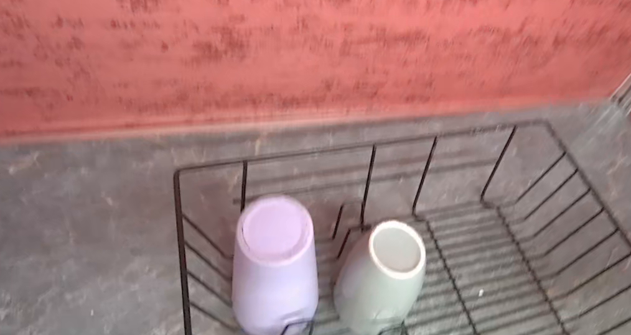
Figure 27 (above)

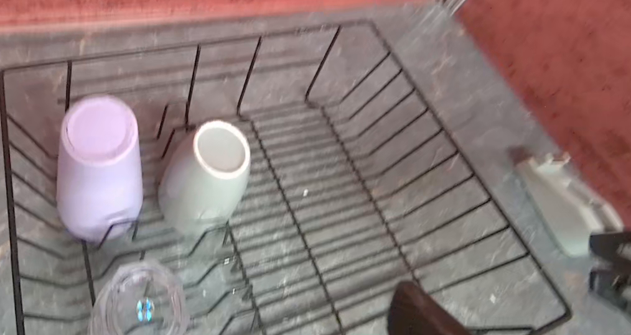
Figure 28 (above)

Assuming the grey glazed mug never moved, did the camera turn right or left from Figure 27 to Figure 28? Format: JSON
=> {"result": "right"}
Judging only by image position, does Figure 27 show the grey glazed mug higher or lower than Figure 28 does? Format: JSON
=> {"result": "lower"}
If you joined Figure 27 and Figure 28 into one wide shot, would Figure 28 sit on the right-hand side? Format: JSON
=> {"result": "yes"}
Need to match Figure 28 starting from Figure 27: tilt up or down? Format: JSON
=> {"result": "down"}
